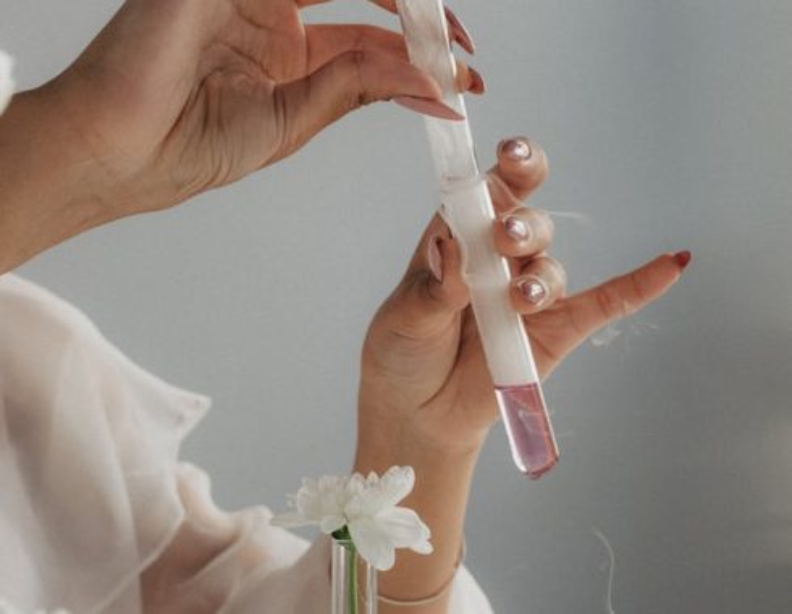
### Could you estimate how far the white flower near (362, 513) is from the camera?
86 cm

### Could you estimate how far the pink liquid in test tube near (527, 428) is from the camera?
90 cm

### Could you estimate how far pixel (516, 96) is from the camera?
109 cm

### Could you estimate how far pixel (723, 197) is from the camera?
112 cm

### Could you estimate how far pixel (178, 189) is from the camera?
93 cm

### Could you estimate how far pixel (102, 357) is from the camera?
105 cm

